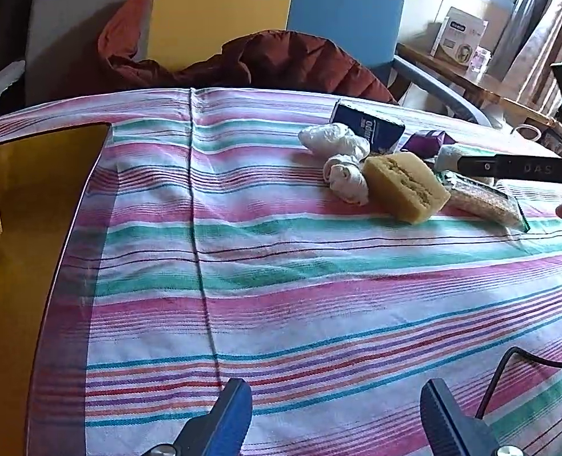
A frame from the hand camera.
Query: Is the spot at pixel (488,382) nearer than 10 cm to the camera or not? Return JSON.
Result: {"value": false}
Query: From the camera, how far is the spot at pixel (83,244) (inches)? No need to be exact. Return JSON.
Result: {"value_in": 7}
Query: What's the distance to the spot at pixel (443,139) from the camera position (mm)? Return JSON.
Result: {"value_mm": 405}
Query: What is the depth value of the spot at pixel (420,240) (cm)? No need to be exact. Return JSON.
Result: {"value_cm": 27}
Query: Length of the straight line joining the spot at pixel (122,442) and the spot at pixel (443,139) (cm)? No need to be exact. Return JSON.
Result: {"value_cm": 45}
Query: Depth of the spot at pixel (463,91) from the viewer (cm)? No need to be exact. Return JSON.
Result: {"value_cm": 107}
